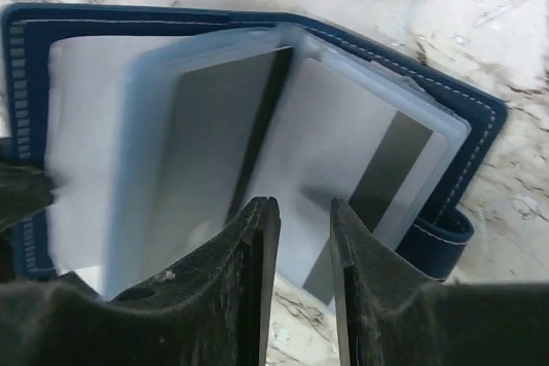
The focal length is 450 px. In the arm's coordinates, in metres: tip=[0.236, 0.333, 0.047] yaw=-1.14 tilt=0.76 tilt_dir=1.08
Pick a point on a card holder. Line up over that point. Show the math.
Card holder: at (37, 25)
Going straight down, the gripper lands at: (321, 194)
Error right in the picture: about -0.034 m
Error up in the picture: about 0.061 m
Picture right, in the arm's axes = (cos(yaw), sin(yaw)) = (cos(-1.14), sin(-1.14)) = (0.418, -0.909)
Picture up, in the arm's axes = (-sin(yaw), cos(yaw)) = (0.909, 0.418)
Move = error right * picture right + error up * picture up = -0.034 * (0.418, -0.909) + 0.061 * (0.909, 0.418) = (0.041, 0.056) m
Target = tip + move = (0.236, 0.333) + (0.041, 0.056) = (0.277, 0.389) m
Length of the move = sqrt(0.041^2 + 0.056^2) = 0.069 m
Lined up already (within 0.02 m)? 0.069 >= 0.02, so no
